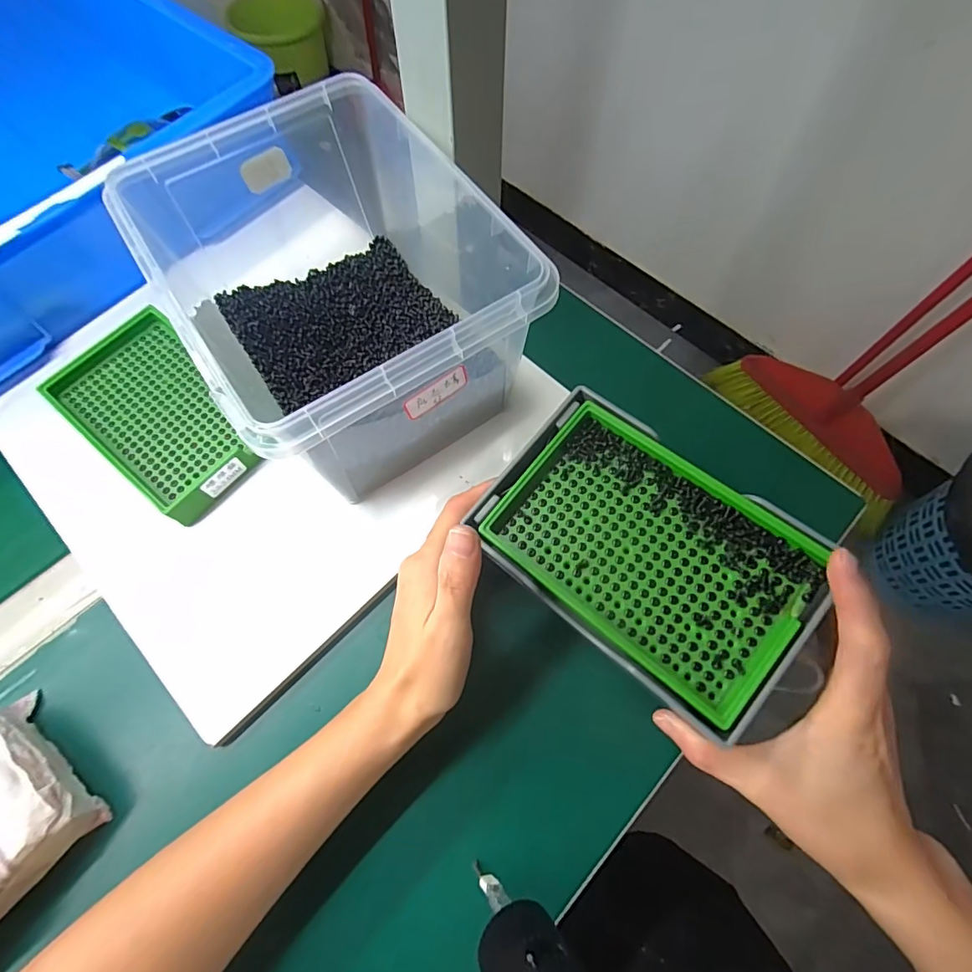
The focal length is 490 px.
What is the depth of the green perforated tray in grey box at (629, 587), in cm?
23.7
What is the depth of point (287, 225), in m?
0.233
